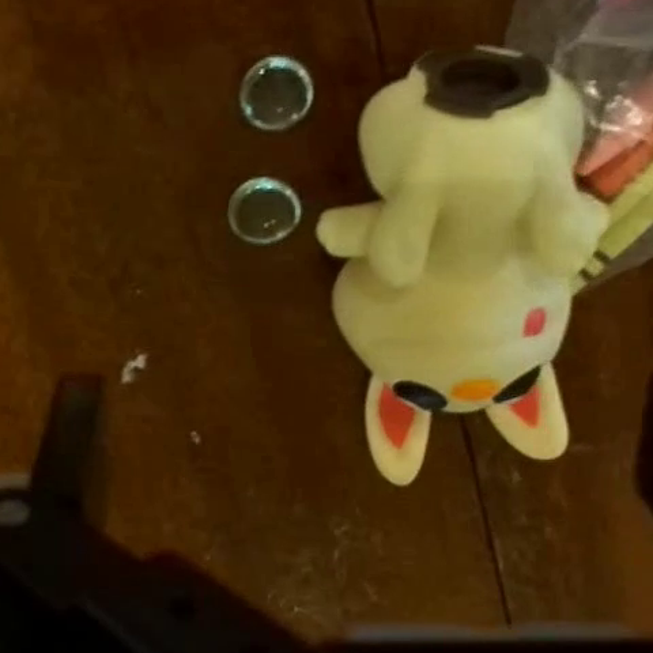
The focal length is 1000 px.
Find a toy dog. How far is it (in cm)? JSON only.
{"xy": [465, 252], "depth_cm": 23.0}
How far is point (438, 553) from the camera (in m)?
0.329
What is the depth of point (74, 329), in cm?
28.2
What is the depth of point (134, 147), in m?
0.260
